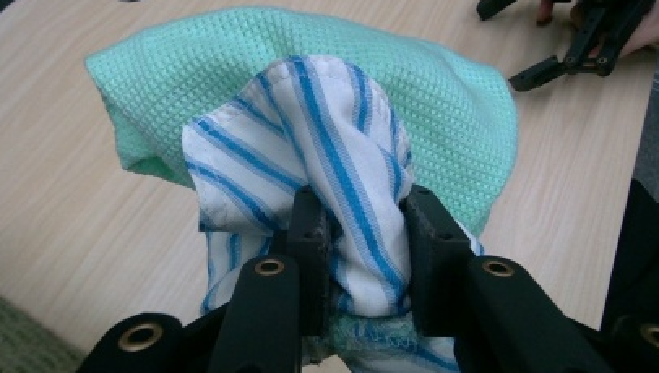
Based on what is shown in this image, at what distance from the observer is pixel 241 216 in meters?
0.099

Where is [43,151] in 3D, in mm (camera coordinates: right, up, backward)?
(-242, 29, -297)

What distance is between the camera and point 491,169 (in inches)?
4.45

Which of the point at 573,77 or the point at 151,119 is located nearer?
the point at 151,119

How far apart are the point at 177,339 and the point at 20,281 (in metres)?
0.291

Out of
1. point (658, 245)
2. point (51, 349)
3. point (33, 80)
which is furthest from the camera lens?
point (658, 245)

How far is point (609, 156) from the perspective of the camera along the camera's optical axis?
31.2cm

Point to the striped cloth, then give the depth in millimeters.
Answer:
(312, 166), 87 millimeters

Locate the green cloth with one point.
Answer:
(440, 93)

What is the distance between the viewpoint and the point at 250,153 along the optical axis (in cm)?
9.7

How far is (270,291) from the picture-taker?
6.4 centimetres

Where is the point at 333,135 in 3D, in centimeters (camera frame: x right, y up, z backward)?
(0.1, 1.2, -8.5)

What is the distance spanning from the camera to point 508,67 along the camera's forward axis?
1.127ft

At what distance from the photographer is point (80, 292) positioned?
258mm

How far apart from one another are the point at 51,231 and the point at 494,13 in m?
0.445

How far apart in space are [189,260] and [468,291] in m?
0.242

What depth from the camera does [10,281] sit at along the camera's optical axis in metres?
0.260

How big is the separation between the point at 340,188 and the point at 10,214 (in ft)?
1.047

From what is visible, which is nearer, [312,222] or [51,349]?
[312,222]
